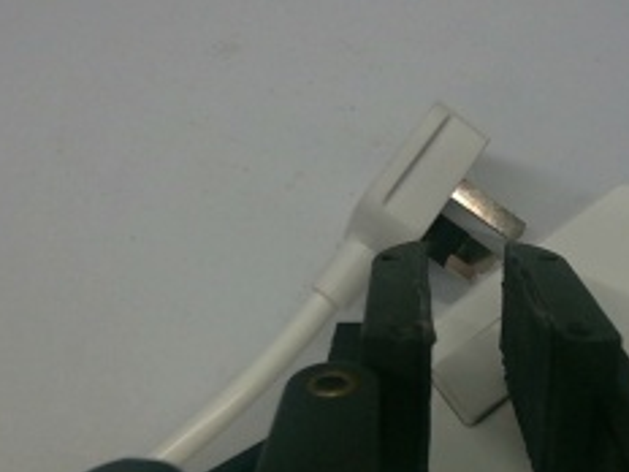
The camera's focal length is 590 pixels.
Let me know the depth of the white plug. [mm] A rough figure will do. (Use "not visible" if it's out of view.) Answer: 130 millimetres
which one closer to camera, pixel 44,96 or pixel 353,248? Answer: Pixel 353,248
